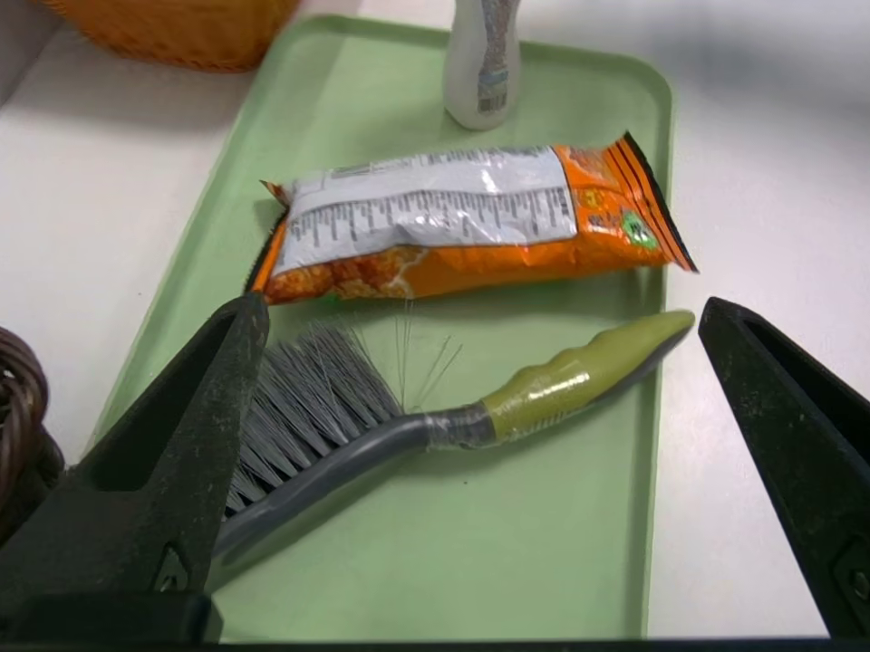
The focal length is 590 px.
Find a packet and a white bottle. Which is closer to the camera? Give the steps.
Packet: pixel (425, 225), depth: about 27.6 cm
White bottle: pixel (481, 66), depth: about 32.6 cm
Compare the depths: 27.6 < 32.6
Answer: packet
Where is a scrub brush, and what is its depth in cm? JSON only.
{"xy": [328, 426], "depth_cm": 24.9}
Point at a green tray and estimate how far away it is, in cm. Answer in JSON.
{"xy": [489, 549], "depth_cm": 26.8}
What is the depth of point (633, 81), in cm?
38.9
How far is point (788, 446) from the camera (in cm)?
9.2
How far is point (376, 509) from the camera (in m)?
0.28
